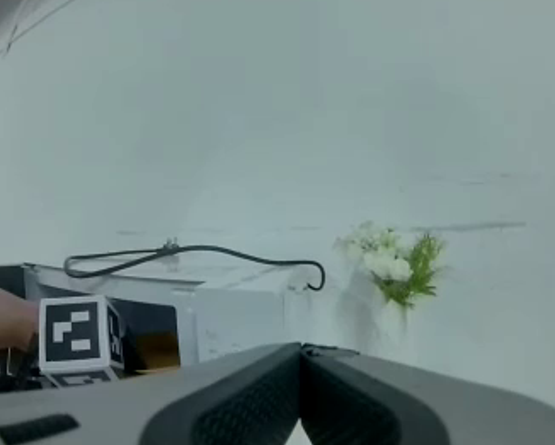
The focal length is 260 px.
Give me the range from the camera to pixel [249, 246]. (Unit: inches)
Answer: The depth is 23.5 inches.
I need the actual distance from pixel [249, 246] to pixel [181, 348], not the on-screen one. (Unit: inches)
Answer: They're about 13.2 inches apart.
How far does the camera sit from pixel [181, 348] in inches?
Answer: Pixel [181, 348] sits about 11.0 inches away.
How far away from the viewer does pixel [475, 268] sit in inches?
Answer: Approximately 19.2 inches.
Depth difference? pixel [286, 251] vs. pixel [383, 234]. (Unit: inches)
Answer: My estimate is 4.6 inches.
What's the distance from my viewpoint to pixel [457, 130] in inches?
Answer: It's roughly 20.1 inches from the lens.
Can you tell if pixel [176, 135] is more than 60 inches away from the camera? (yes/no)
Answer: No
